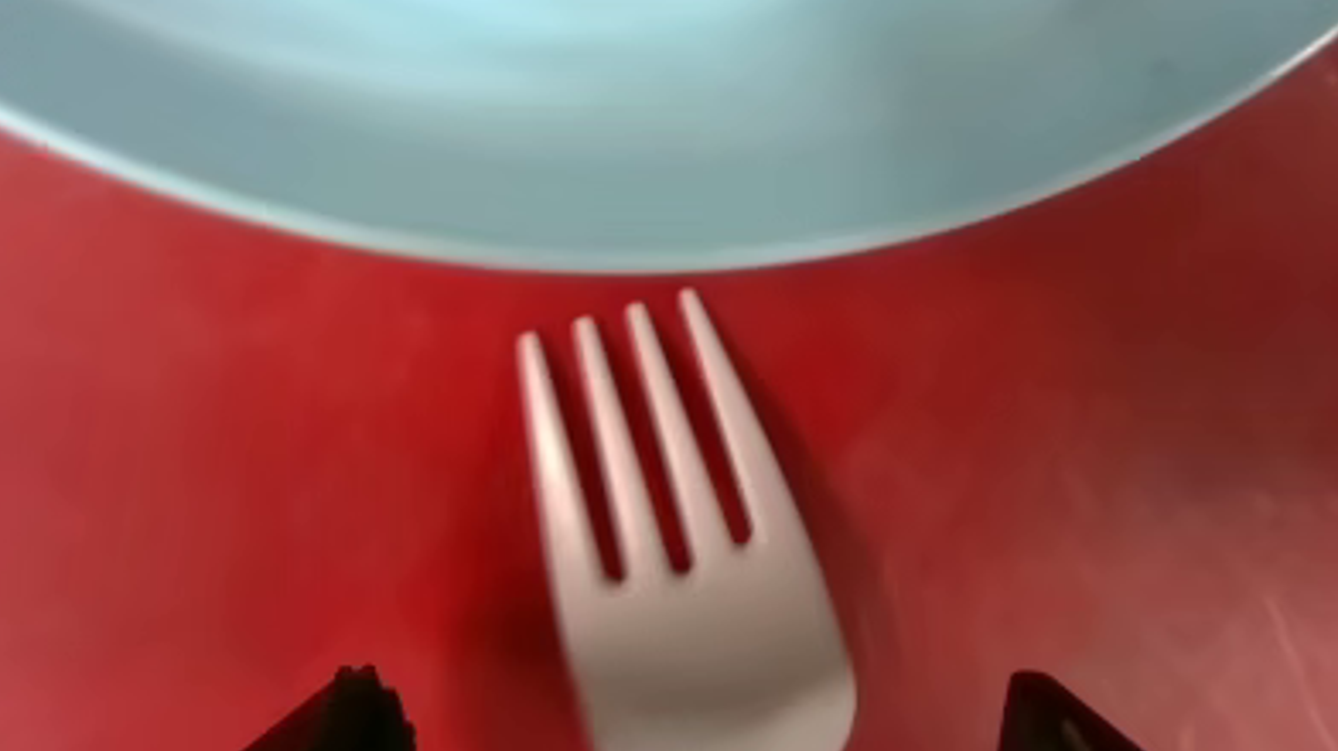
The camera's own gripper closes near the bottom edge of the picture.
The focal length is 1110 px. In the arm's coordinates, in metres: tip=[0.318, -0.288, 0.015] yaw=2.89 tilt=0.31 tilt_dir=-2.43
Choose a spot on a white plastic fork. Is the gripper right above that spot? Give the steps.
White plastic fork: pixel (708, 657)
Spot straight below the gripper: (670, 657)
Error right in the image ≈ 0.004 m
Error up in the image ≈ 0.000 m
Image right, in the arm's axes = (cos(yaw), sin(yaw)) = (cos(2.89), sin(2.89)) = (-0.969, 0.249)
Image up, in the arm's axes = (-sin(yaw), cos(yaw)) = (-0.249, -0.969)
Move = error right × image right + error up × image up = 0.004 × (-0.969, 0.249) + 0.000 × (-0.249, -0.969) = (-0.004, 0.001) m
Goal = tip + move = (0.318, -0.288) + (-0.004, 0.001) = (0.314, -0.287) m
Length of the move = √((-0.004)² + 0.001²) = 0.004 m
Lined up (within 0.02 m)? 0.004 < 0.02, so yes
